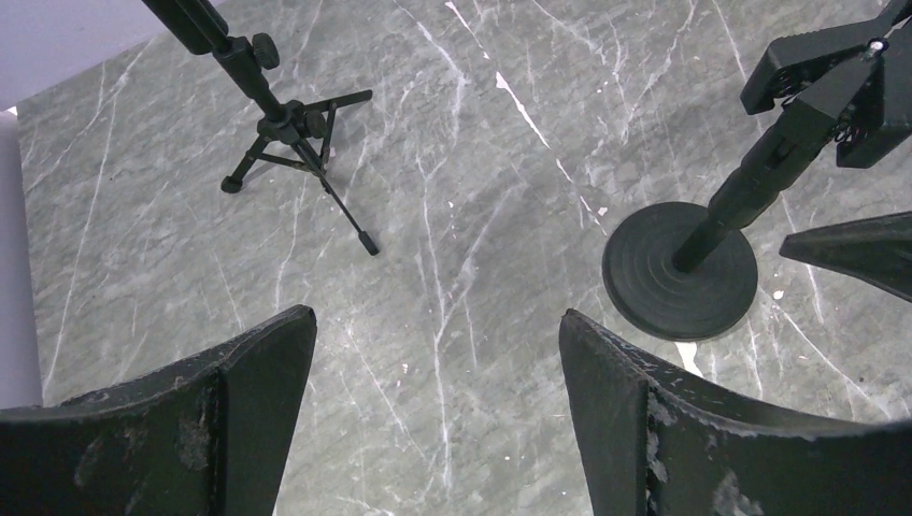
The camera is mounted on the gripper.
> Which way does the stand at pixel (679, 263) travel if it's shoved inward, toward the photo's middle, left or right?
left
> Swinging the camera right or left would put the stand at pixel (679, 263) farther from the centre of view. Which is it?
left
